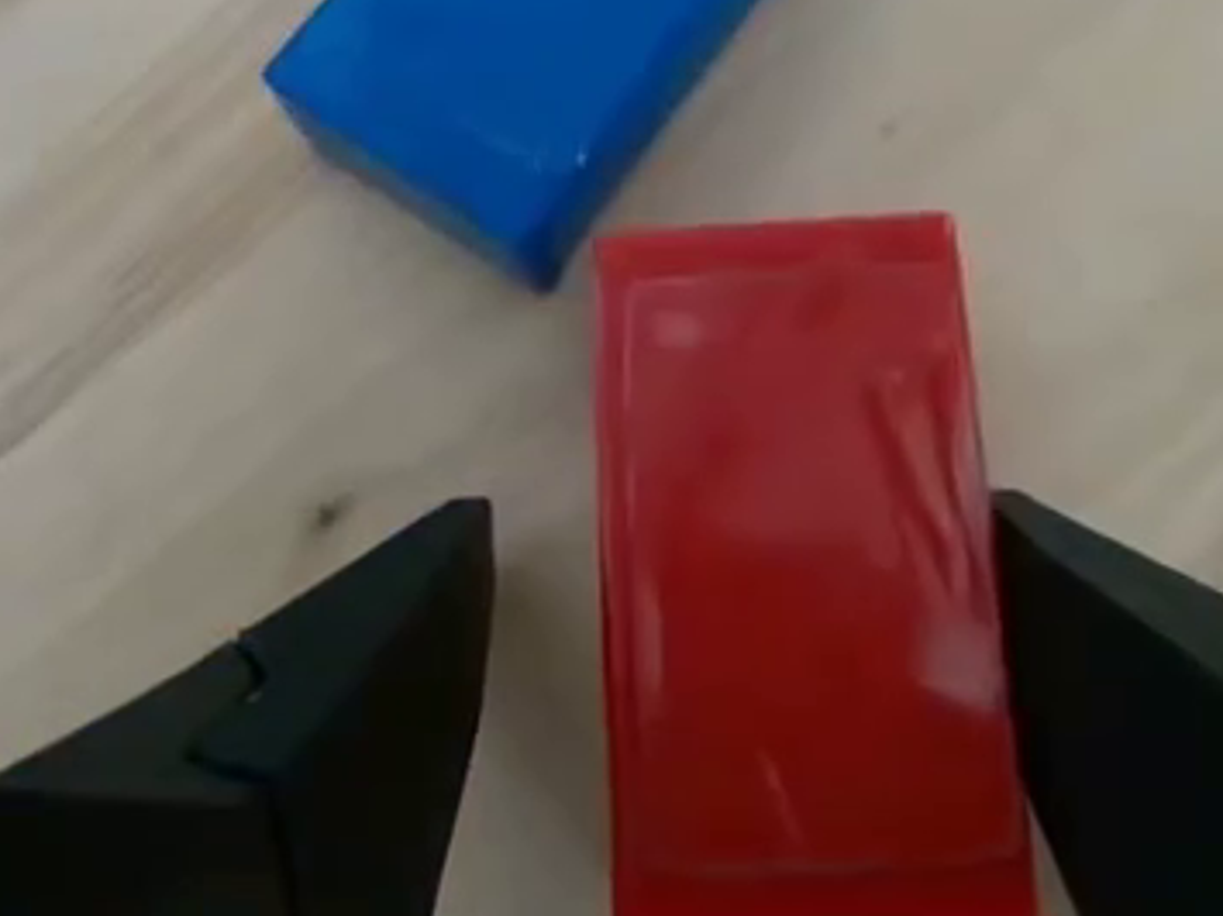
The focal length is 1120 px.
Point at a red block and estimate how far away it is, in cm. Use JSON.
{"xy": [814, 563], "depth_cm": 9.5}
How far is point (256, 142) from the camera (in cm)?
12.7
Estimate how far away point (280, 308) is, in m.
0.121
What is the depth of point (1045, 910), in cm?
10.1
